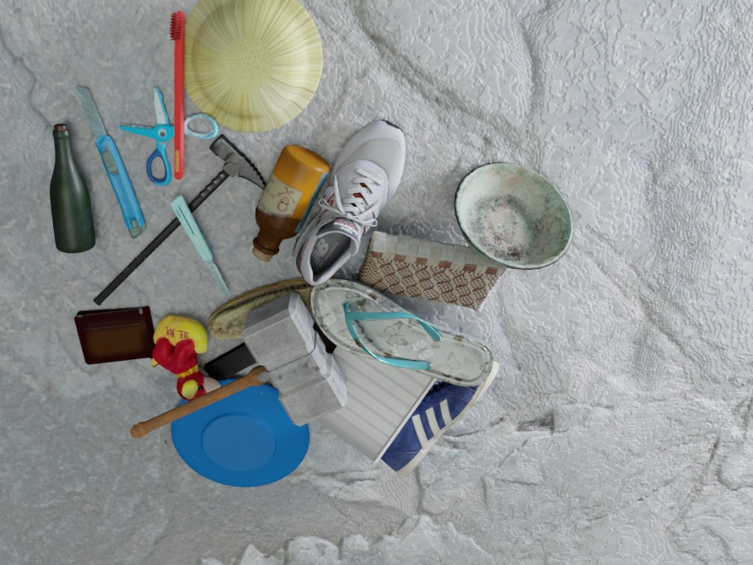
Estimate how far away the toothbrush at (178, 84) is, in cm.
99.3
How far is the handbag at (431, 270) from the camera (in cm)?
104.8
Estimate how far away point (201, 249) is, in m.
1.081
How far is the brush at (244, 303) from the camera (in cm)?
112.0
